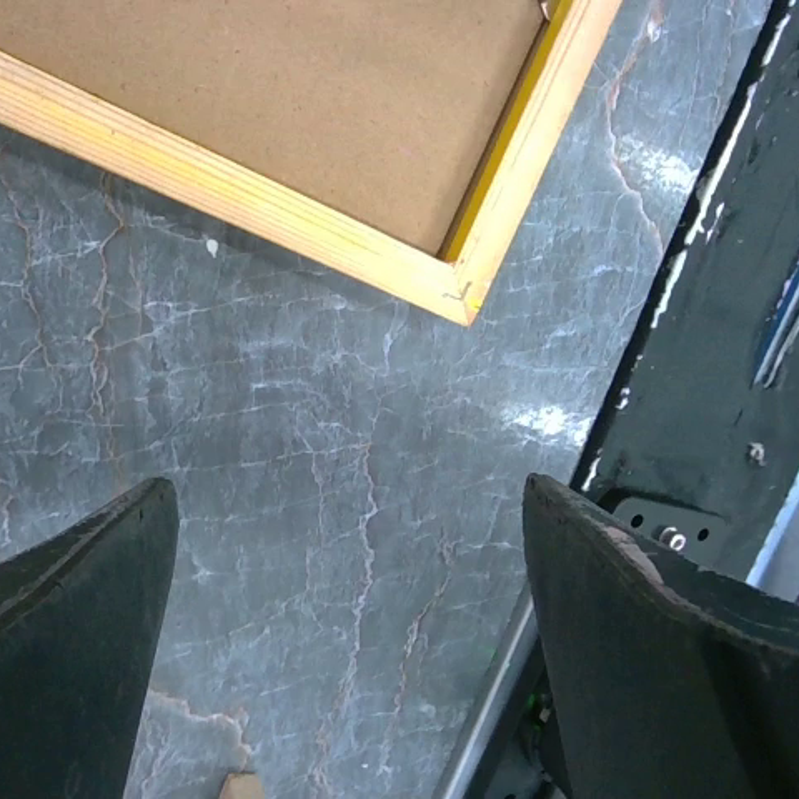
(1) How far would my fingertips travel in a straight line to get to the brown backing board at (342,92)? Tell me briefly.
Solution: Measured at the fingertips, my distance to the brown backing board at (342,92) is 11.4cm.
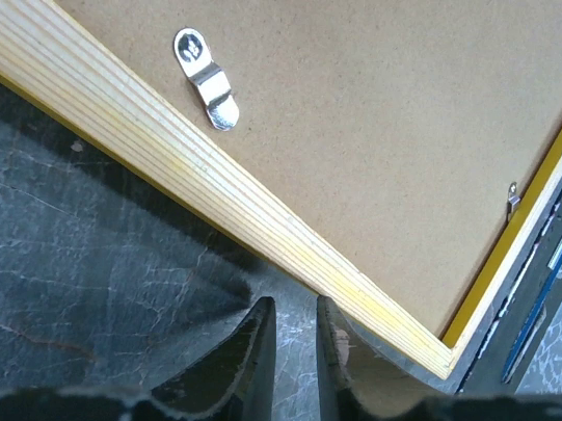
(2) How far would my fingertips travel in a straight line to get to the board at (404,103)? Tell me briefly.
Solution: Measured at the fingertips, my distance to the board at (404,103) is 8.1cm.
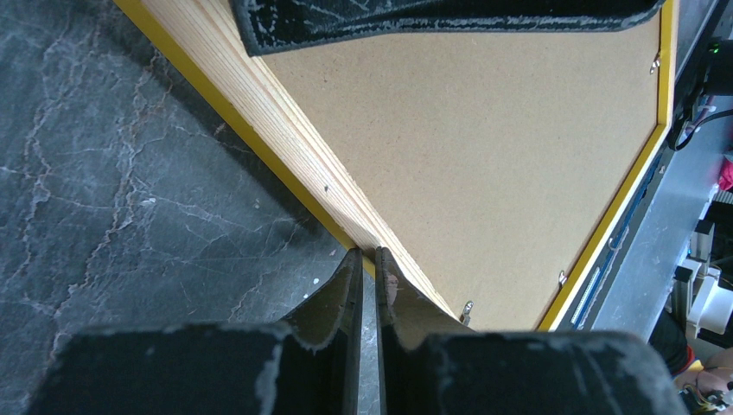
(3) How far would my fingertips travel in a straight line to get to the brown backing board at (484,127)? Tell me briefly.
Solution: Measured at the fingertips, my distance to the brown backing board at (484,127) is 9.6cm.
